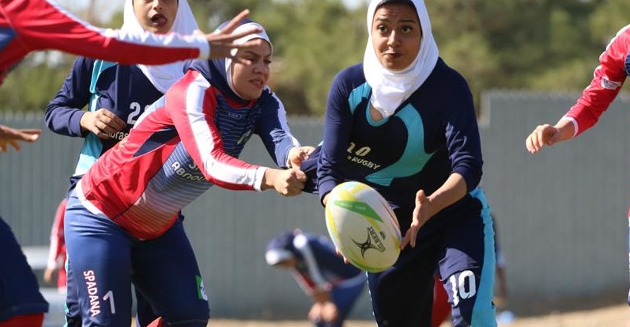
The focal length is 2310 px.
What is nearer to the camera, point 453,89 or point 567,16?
point 453,89

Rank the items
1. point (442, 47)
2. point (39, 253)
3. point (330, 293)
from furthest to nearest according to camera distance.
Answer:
point (442, 47)
point (39, 253)
point (330, 293)

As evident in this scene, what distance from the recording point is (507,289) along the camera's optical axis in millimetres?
41100

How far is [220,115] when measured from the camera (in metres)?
12.9

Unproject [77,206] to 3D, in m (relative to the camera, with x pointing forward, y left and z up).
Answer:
(13.25, 1.37, -0.24)

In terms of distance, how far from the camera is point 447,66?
43.2 ft

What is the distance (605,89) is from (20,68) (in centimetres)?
5125

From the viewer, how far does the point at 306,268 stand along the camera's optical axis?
30874 mm

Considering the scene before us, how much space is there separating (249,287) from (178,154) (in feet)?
90.3

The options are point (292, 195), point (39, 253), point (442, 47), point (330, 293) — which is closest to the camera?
point (292, 195)

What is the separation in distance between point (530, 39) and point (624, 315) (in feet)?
91.6

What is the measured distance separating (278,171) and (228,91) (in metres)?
1.44

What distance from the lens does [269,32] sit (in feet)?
249

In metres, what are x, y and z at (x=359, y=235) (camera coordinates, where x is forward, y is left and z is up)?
(11.70, -0.22, -0.36)

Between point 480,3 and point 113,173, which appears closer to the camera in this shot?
point 113,173

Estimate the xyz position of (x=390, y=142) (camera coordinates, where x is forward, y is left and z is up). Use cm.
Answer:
(1252, -41, 11)

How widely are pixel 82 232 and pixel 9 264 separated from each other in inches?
85.7

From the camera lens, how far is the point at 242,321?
133ft

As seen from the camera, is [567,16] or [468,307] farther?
[567,16]

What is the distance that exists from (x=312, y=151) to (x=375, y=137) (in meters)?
0.66

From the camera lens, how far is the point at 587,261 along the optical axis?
41.2m

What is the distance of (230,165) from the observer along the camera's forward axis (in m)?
11.8

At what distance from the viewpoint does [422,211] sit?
37.7 feet
